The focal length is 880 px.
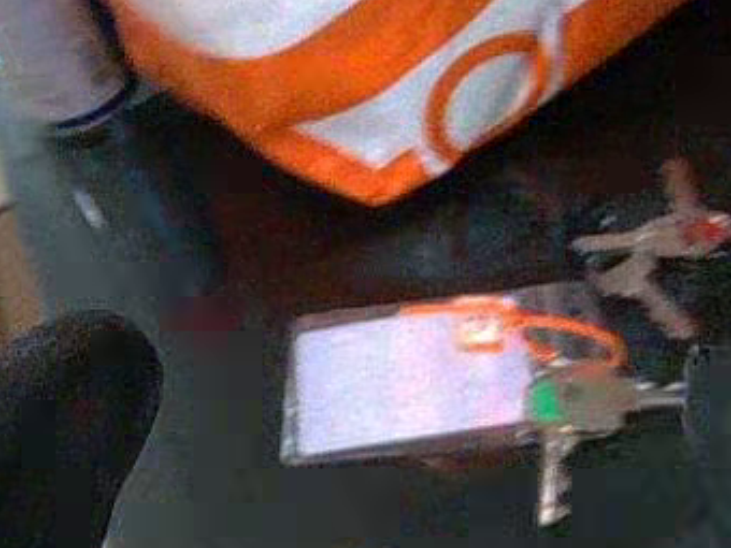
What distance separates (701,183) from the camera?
0.34 metres

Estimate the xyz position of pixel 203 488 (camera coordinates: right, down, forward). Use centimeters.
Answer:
(-5.6, 7.4, 29.4)

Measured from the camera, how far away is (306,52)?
1.002 ft

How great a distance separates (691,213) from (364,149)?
123 millimetres

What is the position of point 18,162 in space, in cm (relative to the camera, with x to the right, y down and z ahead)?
(-17.7, -5.7, 43.9)

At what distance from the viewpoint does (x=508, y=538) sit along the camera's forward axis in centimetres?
26.2

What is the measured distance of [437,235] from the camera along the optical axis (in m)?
0.34

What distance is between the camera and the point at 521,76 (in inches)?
13.26

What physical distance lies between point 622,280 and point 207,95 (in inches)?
6.71

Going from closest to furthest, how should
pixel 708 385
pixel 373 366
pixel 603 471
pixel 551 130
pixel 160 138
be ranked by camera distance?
pixel 708 385 < pixel 603 471 < pixel 373 366 < pixel 551 130 < pixel 160 138

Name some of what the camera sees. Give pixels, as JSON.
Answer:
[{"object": "clear card tag", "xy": [416, 383]}]

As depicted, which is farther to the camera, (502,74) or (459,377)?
(502,74)

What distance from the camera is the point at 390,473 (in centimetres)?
28.2

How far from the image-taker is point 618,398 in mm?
275

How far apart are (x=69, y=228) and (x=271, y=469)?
0.565 feet

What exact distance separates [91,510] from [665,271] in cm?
26.6

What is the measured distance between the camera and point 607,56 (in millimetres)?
365

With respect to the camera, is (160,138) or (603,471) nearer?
(603,471)
